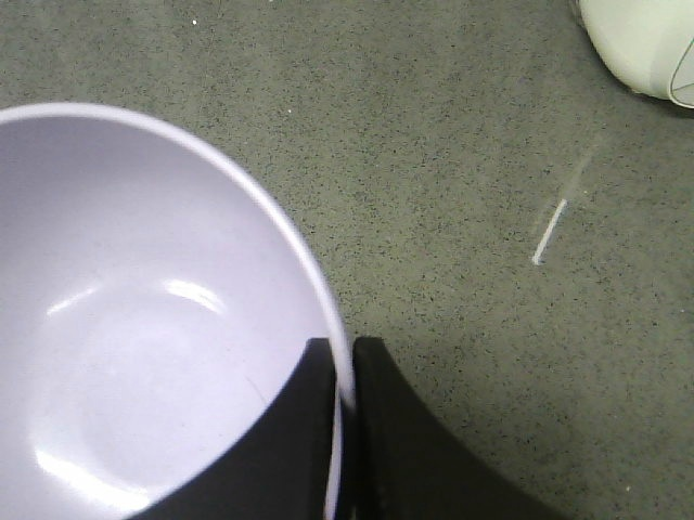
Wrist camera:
Estimate, in the real 3D scene, the distance from the spot at (497, 386) to the bowl at (142, 325). [inches]
Answer: about 11.4 in
From where this photo was taken, how far away is the bowl at (142, 325), in inches?
Answer: about 6.8 in
Looking at this photo, would you say the spot at (398, 394) is nearer to the camera than the spot at (497, 386)? Write 1 for yes and 0 for no.
Answer: 1
Looking at this photo, what's the depth of the spot at (554, 464), in inches?
Answer: about 14.3 in
what depth is the spot at (602, 46) at
[inches]
Answer: about 21.8 in
Give me the depth of the spot at (564, 457). [inches]
Answer: about 14.4 in
Need the closer of the spot at (294, 297) and the spot at (333, 193) to the camera.
Answer: the spot at (294, 297)
